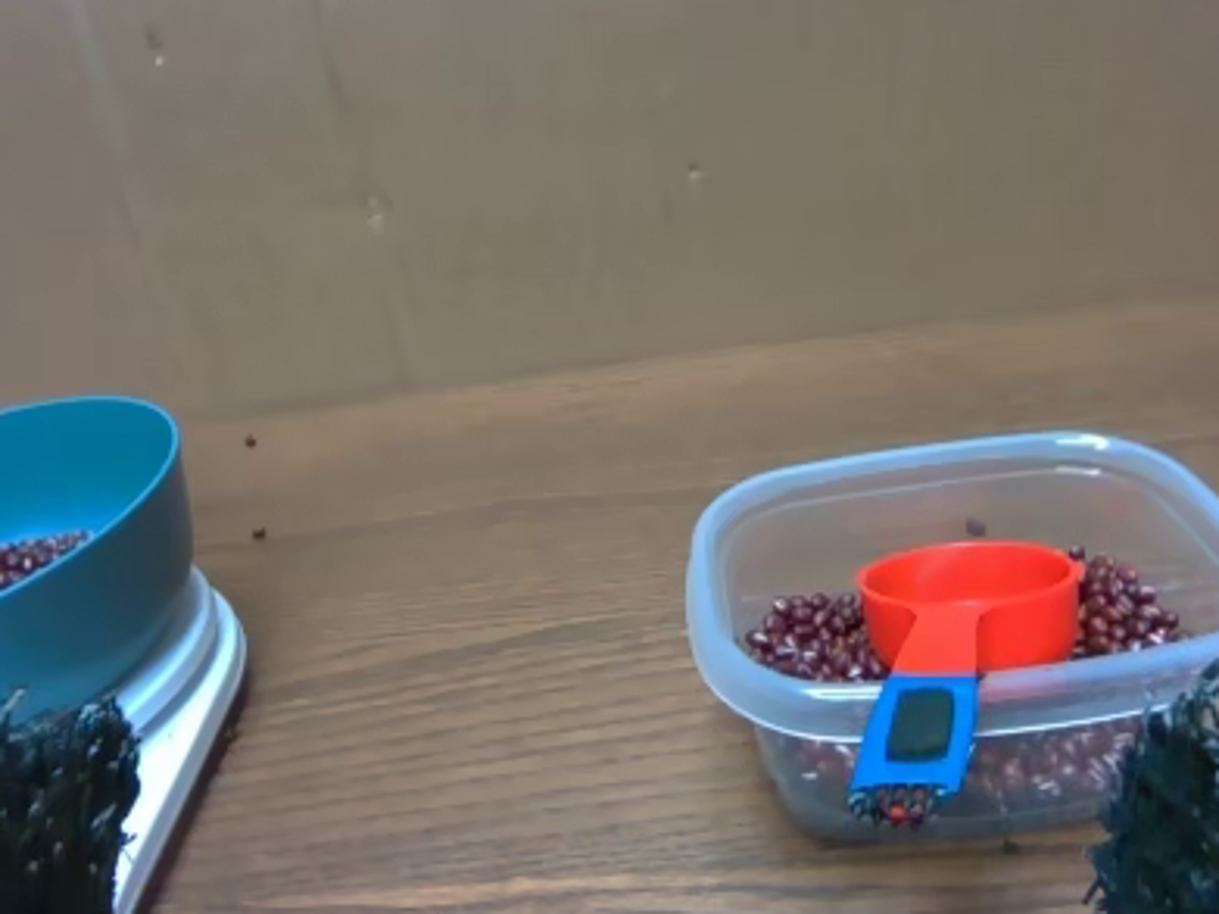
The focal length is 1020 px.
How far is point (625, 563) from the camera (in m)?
0.44
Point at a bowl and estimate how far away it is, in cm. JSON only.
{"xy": [1061, 488], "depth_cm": 33.7}
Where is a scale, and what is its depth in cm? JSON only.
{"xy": [182, 690], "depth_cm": 36.0}
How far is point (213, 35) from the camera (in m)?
0.56
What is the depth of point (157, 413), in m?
0.39
